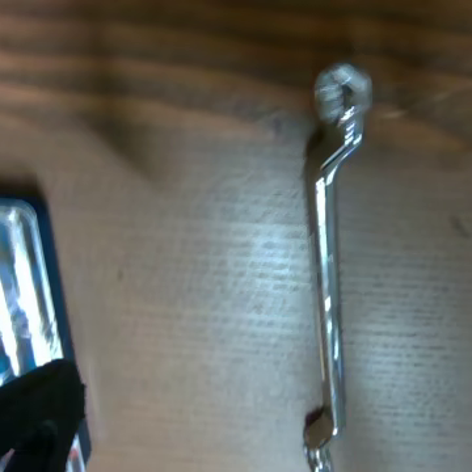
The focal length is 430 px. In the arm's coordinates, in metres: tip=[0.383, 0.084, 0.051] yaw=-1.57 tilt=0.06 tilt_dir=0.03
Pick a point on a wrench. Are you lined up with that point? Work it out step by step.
Wrench: at (327, 262)
Spot straight below the gripper: (290, 264)
Gap right in the picture ≈ 0.013 m
Gap up in the picture ≈ 0.001 m
Picture right, in the arm's axes = (cos(yaw), sin(yaw)) = (cos(-1.57), sin(-1.57)) = (0.001, -1.000)
Picture up, in the arm's axes = (-sin(yaw), cos(yaw)) = (1.000, 0.001)
Move = gap right × picture right + gap up × picture up = 0.013 × (0.001, -1.000) + 0.001 × (1.000, 0.001) = (0.001, -0.013) m
New position = tip + move = (0.383, 0.084) + (0.001, -0.013) = (0.384, 0.071) m
Length of the move = √(0.001² + (-0.013)²) = 0.013 m
Lined up (within 0.02 m)? 0.013 < 0.02, so yes
